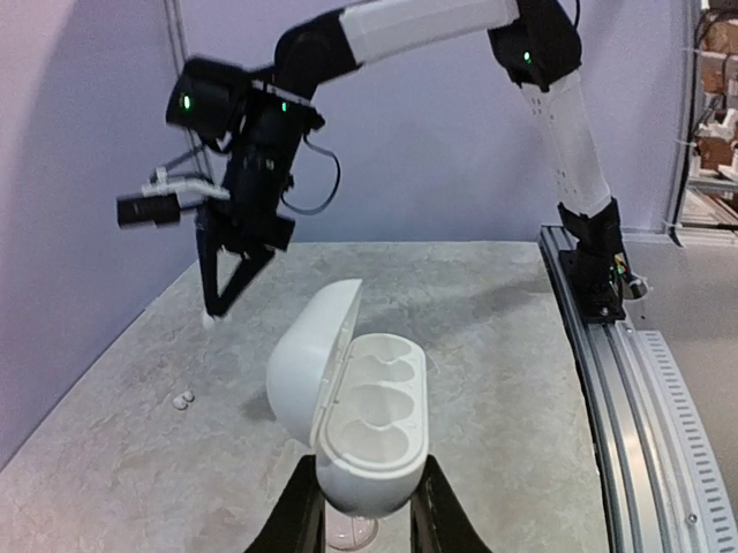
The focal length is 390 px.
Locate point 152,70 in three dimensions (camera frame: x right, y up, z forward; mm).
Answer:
(-436, 409, 650)

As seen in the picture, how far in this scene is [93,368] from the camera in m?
0.512

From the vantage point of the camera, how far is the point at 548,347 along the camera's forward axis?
1.494ft

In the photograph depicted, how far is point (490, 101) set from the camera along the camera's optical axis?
64.1cm

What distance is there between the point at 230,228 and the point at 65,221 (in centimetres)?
41.5

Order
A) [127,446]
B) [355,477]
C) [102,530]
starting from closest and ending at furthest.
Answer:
1. [355,477]
2. [102,530]
3. [127,446]

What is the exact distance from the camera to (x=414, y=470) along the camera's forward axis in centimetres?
7.1

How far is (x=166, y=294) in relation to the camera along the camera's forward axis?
2.257 feet

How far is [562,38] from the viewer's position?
1.044 feet

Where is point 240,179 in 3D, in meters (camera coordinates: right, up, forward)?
(-0.099, 0.073, 0.294)

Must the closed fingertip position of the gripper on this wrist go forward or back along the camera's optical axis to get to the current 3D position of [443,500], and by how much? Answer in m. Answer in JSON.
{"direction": "back", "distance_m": 0.021}

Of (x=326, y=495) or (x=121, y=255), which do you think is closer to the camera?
(x=326, y=495)

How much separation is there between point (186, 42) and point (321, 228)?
53.1cm

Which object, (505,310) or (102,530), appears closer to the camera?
(102,530)

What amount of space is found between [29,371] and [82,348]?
0.367 feet

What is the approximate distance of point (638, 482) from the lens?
27.2cm

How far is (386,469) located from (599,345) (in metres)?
0.477

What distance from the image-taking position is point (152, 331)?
587 millimetres

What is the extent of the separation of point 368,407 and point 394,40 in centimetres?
31.7

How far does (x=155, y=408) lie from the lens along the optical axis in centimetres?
43.7

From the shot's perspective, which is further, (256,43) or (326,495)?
(256,43)

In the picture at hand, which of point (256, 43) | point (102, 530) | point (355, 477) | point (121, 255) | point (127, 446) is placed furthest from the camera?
point (256, 43)

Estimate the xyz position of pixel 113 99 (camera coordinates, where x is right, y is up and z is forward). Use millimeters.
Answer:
(-458, 311, 564)

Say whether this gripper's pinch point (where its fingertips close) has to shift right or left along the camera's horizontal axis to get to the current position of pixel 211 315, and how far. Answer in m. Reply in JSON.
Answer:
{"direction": "left", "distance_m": 0.132}

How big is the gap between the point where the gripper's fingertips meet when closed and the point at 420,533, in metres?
0.024

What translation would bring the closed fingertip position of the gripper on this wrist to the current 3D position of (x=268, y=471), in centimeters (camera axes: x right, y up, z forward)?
(-9.9, -15.0, 25.9)

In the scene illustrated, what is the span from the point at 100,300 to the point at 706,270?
3.553 feet
